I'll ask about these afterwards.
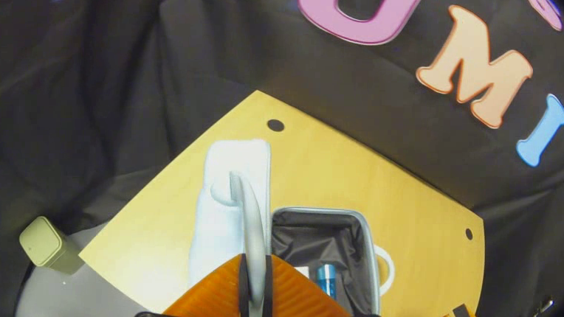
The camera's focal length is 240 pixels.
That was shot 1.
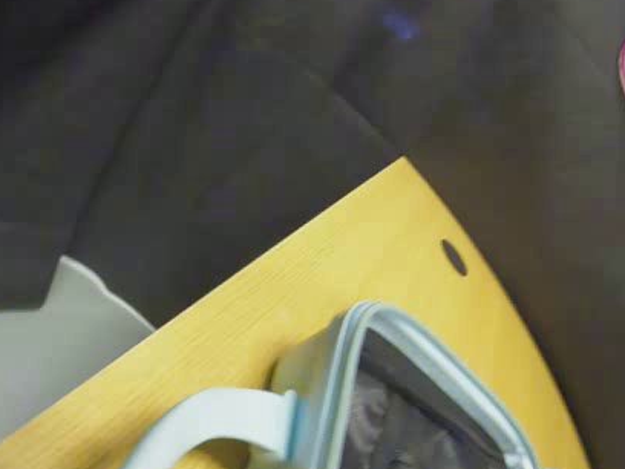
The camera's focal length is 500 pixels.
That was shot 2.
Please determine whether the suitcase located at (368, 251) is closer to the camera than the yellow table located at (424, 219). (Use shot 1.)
Yes.
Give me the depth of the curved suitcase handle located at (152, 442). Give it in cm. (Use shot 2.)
It's about 12.8 cm away.
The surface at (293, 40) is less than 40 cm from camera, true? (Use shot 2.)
No.
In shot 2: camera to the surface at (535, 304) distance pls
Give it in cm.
It's 71.5 cm away.
